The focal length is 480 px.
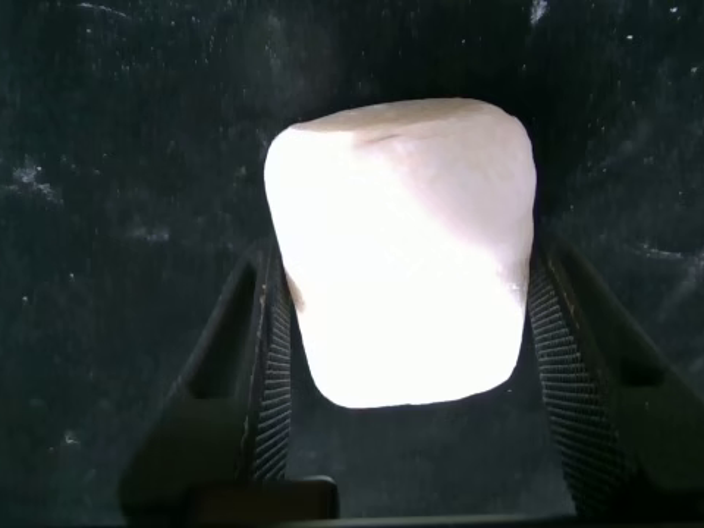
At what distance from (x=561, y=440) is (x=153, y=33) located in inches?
4.52

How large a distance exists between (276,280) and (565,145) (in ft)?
0.26

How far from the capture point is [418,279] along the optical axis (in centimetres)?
10.4

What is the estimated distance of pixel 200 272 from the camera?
131 mm

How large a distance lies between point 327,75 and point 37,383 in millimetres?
130

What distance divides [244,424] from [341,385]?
2.03 inches

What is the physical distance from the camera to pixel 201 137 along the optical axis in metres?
0.11

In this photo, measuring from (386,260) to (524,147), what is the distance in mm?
37

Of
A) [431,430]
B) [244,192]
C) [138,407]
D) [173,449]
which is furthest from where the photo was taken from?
[431,430]

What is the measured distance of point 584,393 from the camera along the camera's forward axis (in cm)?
7.9

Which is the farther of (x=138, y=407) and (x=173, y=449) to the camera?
(x=138, y=407)

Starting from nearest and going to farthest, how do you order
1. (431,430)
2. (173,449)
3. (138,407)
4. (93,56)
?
(173,449) → (93,56) → (138,407) → (431,430)

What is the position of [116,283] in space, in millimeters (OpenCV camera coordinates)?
(-64, 5, 131)

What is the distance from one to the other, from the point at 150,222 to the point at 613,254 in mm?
130

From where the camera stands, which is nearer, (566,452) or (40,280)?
(566,452)

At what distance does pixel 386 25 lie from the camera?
99 mm

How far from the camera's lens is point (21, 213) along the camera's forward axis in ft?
0.38

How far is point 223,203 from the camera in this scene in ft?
0.39

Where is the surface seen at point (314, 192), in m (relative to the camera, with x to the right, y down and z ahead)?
(-0.007, -0.014, 0.094)

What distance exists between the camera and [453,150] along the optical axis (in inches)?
3.59

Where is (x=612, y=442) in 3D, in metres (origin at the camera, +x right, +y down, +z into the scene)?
(0.039, 0.027, 0.069)

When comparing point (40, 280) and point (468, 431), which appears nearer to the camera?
point (40, 280)

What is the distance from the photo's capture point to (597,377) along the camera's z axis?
7.5 centimetres
